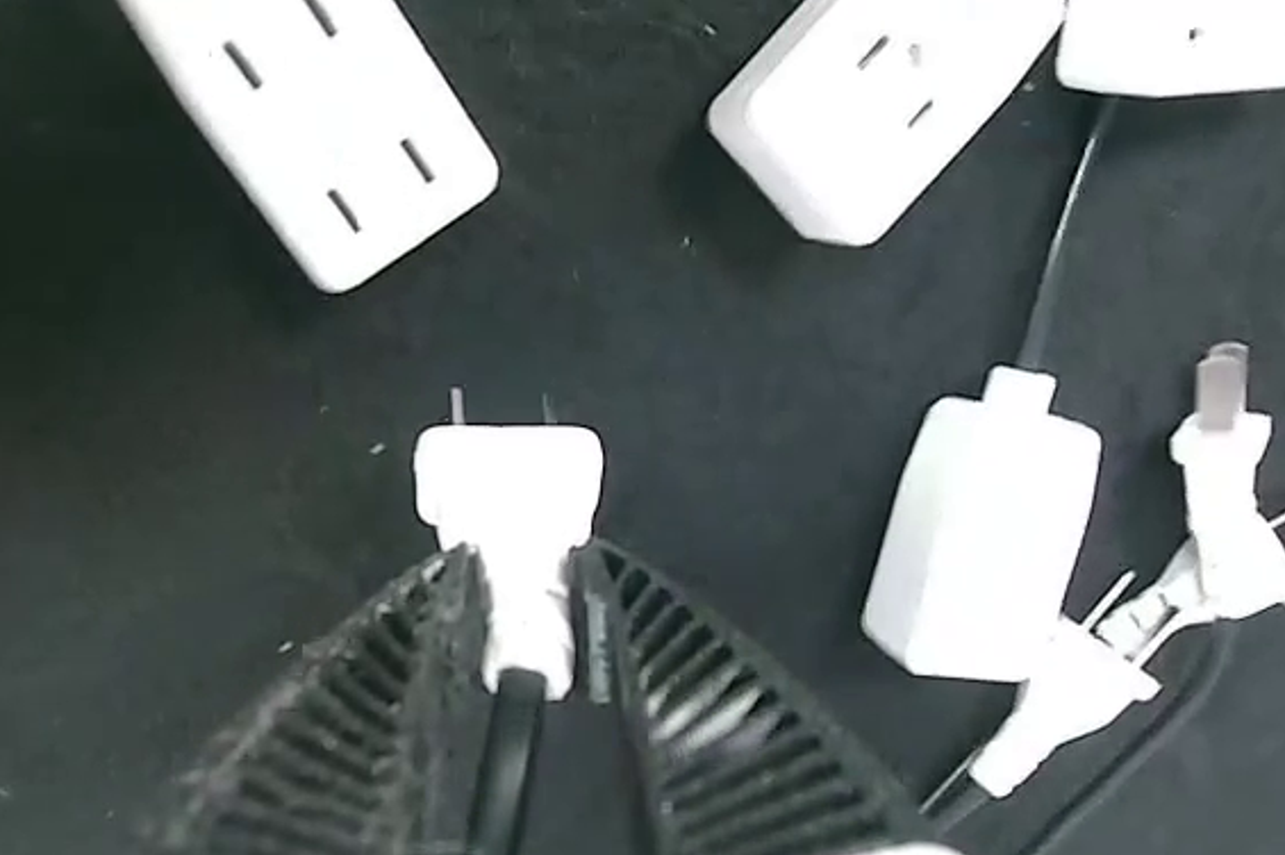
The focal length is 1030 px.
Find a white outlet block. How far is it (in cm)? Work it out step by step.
Location: (305, 94)
Opposite edges: (203, 130), (394, 3)
Span in pixels = √((394 − 203)² + (130 − 3)²) = 229 px
Actual span ≈ 3.0 cm
Distance from the camera = focal length × actual span ÷ span in pixels = 1030 × 3.0 ÷ 229 = 13.5 cm
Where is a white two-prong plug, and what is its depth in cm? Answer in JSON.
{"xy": [508, 485], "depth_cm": 13.3}
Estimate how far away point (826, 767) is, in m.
0.092
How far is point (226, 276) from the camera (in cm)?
15.7
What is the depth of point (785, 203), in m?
0.161
